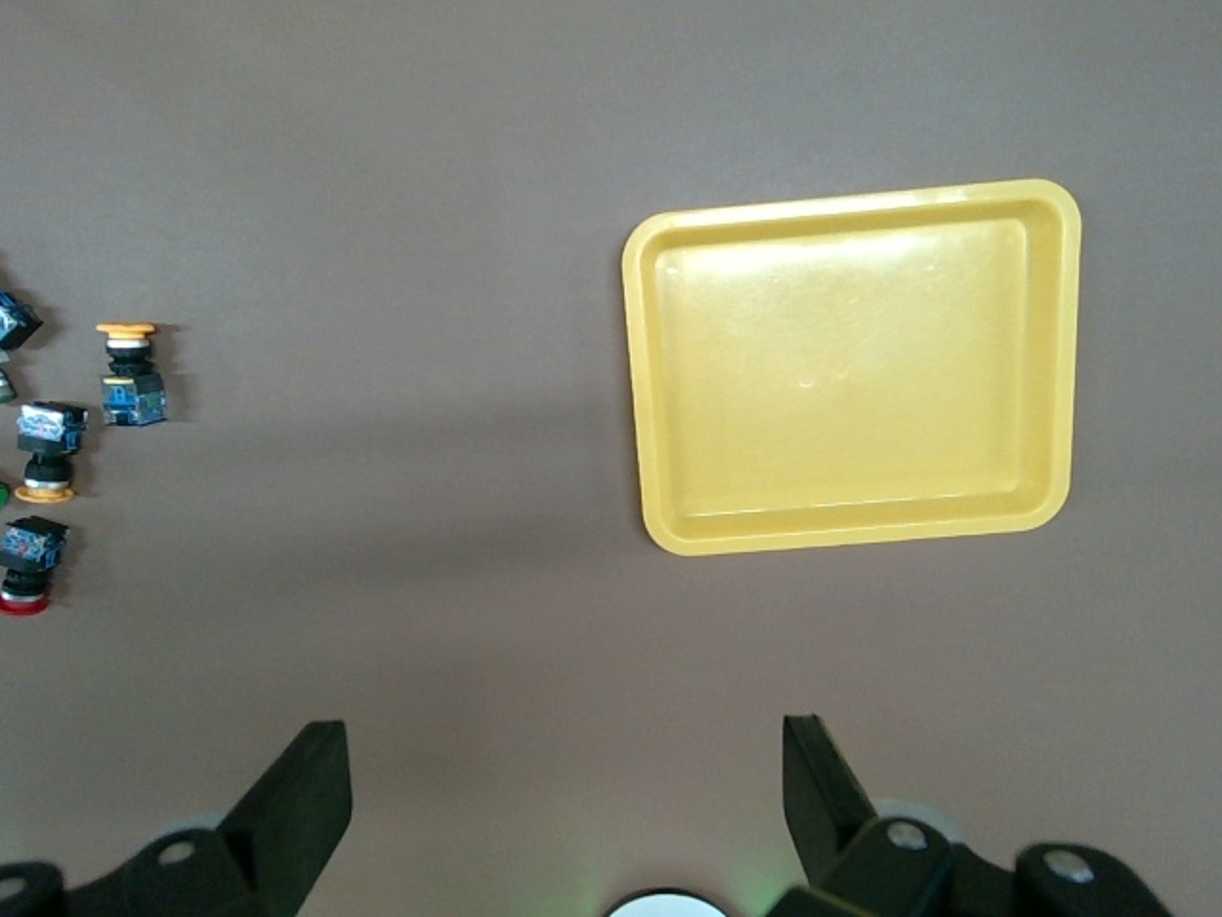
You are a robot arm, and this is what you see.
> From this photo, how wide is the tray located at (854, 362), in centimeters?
33.2 cm.
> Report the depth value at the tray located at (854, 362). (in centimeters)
58.0 cm.
